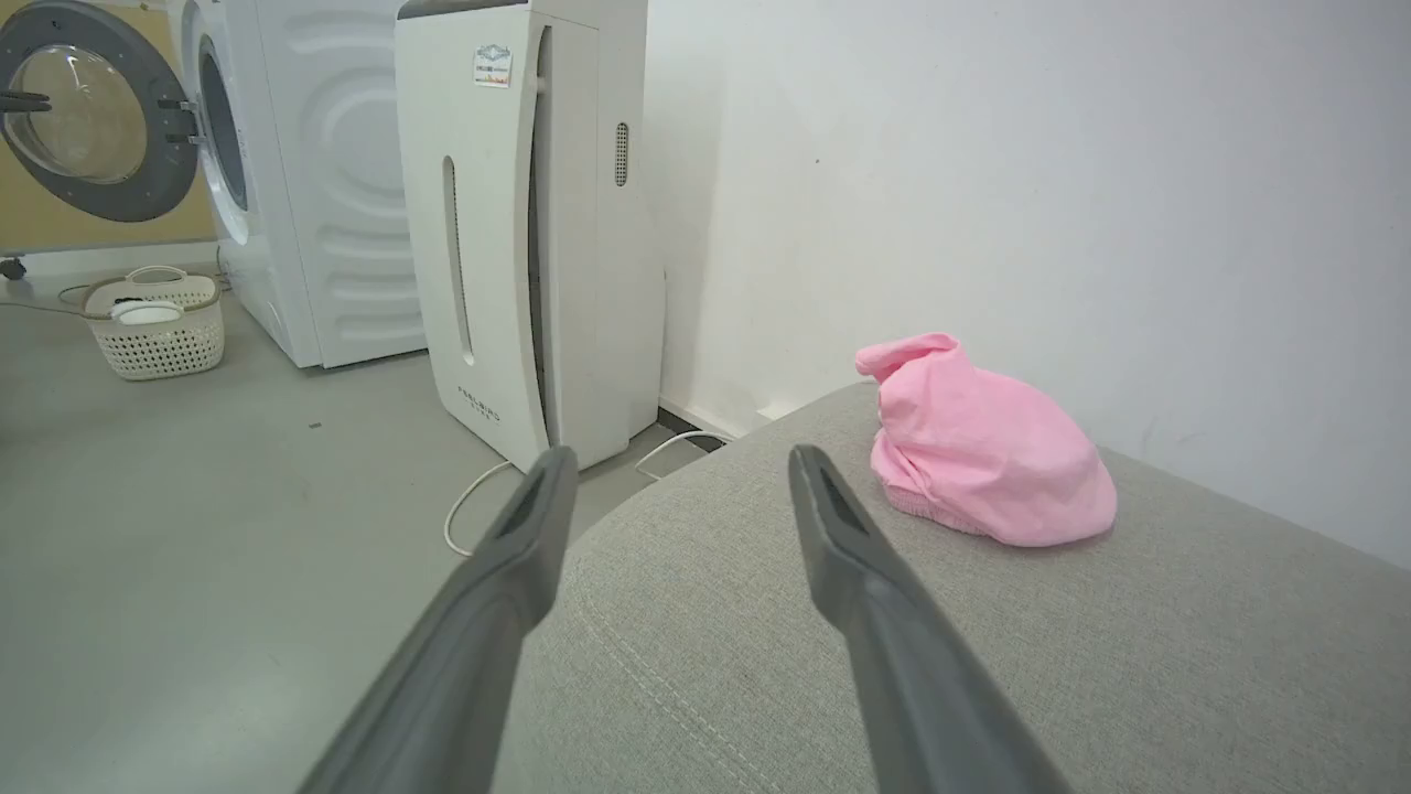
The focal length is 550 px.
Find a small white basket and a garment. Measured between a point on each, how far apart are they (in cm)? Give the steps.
Small white basket: pixel (161, 318), depth: about 116.6 cm
Garment: pixel (980, 450), depth: about 33.5 cm
Offset across the image: about 138.7 cm
Depth offset = 116.6 - 33.5 = 83.1 cm
Total distance = sqrt(offset across the image^2 + depth offset^2) = sqrt(138.7^2 + 83.1^2) = 161.7 cm
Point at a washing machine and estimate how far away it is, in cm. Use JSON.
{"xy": [298, 175], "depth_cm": 112.7}
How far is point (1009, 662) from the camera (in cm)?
27.9
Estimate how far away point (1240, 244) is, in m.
0.531
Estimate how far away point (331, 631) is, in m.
0.696
